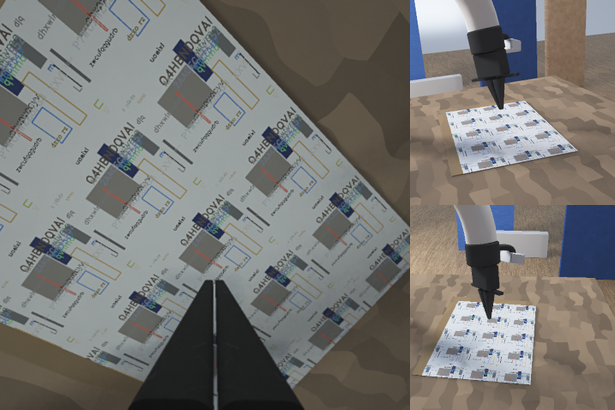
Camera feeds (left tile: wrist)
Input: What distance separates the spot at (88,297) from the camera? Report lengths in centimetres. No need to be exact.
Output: The spot at (88,297) sits about 16 cm away.
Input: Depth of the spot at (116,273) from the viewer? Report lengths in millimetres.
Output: The depth is 161 mm.
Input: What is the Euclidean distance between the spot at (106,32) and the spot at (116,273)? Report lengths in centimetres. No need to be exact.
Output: The distance is about 13 cm.
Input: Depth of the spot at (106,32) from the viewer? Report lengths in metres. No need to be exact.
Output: About 0.12 m from the camera.
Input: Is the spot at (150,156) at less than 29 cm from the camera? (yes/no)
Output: Yes
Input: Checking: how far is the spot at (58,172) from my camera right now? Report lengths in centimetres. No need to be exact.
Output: Estimated at 14 cm.
